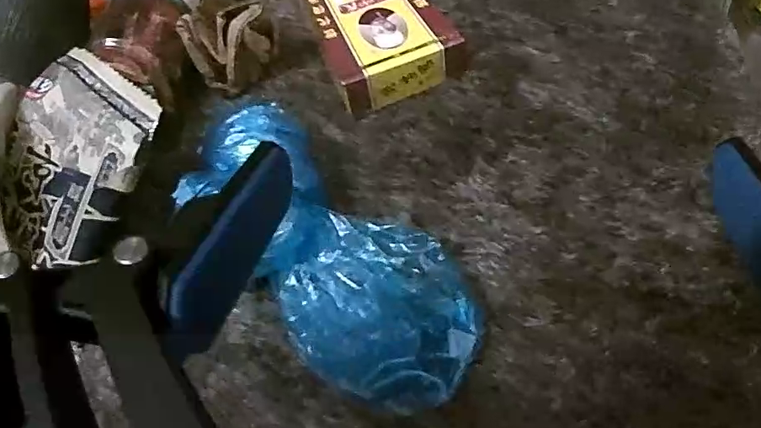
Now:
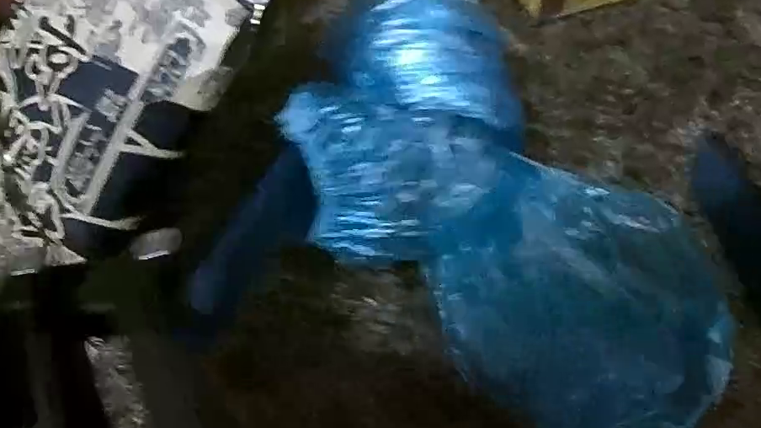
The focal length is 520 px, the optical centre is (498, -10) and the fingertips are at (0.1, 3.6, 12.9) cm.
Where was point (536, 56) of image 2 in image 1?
[349, 141]
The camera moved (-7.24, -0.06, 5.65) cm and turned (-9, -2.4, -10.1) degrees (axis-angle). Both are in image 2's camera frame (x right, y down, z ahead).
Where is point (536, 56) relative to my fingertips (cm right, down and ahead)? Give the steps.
Same point in image 1: (349, 141)
Lens distortion: small
With the camera's turn undone = (349, 141) rotated by (9, 2.4, 10.1) degrees = (360, 30)
Disparity in x = 360 - 536 = -176 px
Pixels from centre = 360 - 498 = -138 px
Depth = (focal length * move right - pixels from centre * move ahead) / disparity = (520 * (-7.24) - (-138) * 5.65) / (-176) = (-3764.8 - (-779.7)) / (-176) = -2985.1 / (-176) = 17.0 cm
Right of the camera = (x - centre x) * depth / focal length = (536 - 498) * 17.0 / 520 = 1.2 cm
Down from the camera = (y - centre y) * depth / focal length = (56 - (-10)) * 17.0 / 520 = 2.2 cm
Offset = (right, down, depth) - fingertips = (1.2, 2.2, 17.0) - (0.1, 3.6, 12.9) = (1.1, -1.4, 4.1) cm
Is that point where the fingertips would close? no
